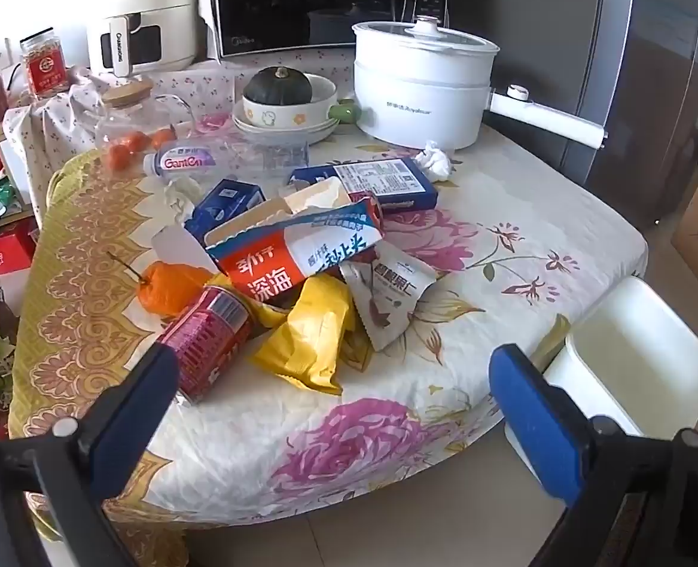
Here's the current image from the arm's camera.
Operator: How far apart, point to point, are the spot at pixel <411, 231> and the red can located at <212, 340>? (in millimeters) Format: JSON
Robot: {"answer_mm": 246}
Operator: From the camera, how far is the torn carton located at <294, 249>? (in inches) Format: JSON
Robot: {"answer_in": 11.2}
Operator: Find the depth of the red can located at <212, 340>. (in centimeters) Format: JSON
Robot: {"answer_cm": 24.1}
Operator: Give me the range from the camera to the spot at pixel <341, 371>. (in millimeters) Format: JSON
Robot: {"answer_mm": 279}
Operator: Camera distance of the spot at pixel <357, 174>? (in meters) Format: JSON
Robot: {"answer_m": 0.426}
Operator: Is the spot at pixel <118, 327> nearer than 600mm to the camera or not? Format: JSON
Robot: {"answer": true}
